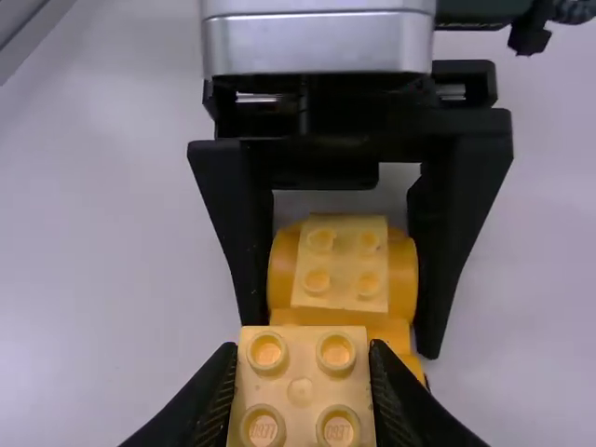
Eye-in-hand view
The distance from the fingertips to the separate yellow brick located at (300, 377) is 1.1 centimeters.
